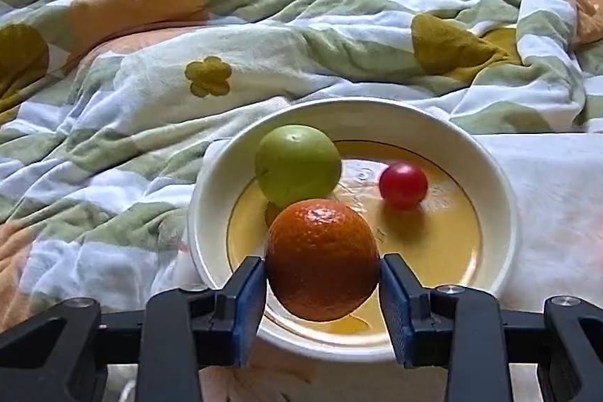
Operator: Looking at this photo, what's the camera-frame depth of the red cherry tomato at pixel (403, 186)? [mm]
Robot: about 321 millimetres
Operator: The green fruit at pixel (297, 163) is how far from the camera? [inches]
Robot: about 12.2 inches
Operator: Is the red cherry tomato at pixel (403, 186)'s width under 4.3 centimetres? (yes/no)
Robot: yes
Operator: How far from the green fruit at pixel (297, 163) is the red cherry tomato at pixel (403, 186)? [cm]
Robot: about 6.7 centimetres
